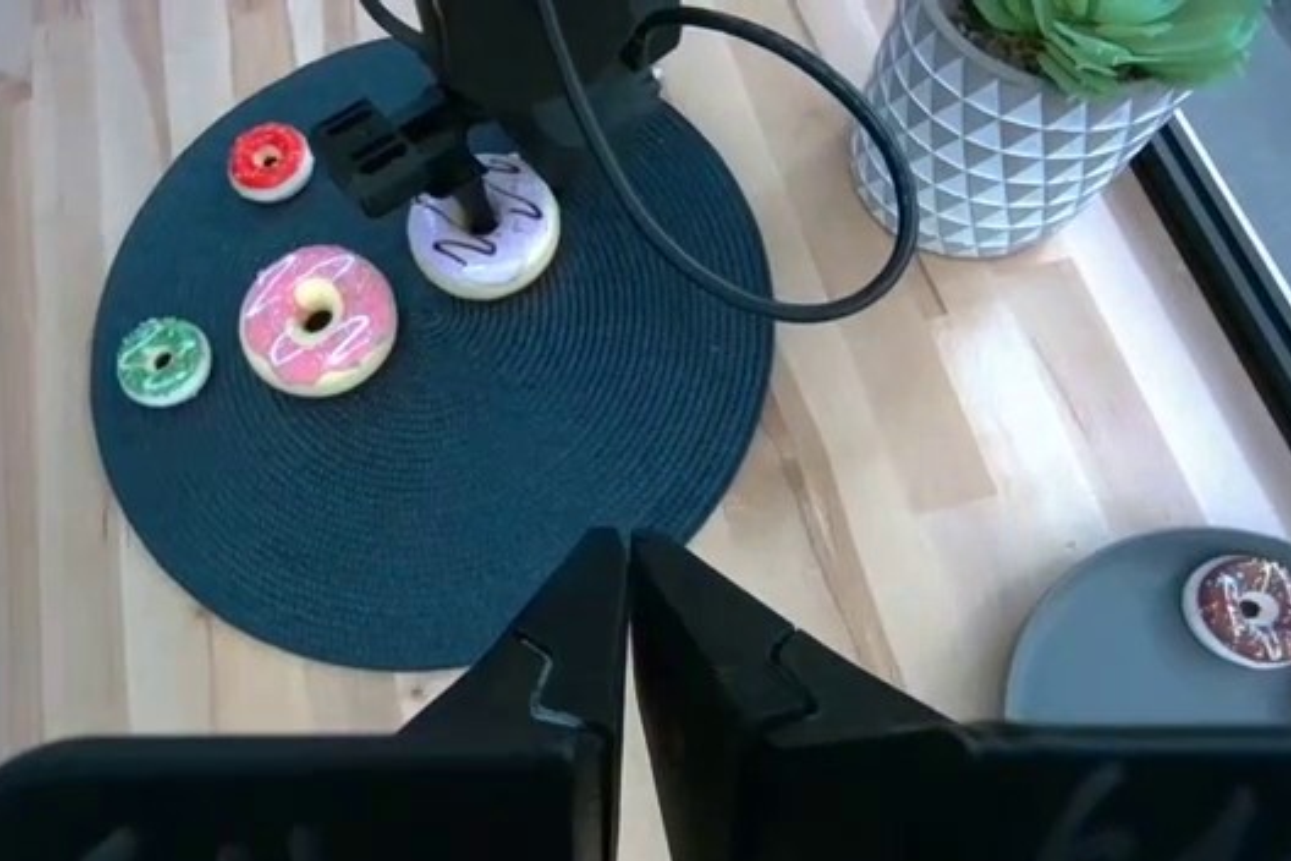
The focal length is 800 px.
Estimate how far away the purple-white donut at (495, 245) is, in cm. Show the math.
Actual size ~ 7.9 cm
Opposite edges: (427, 274), (549, 188)
Size in pixels = sqrt((549 - 427)**2 + (274 - 188)**2) = 149 px
Depth = focal length * actual size / size in pixels = 800 * 7.9 / 149 = 42.4 cm
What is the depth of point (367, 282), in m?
0.420
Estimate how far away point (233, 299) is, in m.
0.450
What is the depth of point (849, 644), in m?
0.370
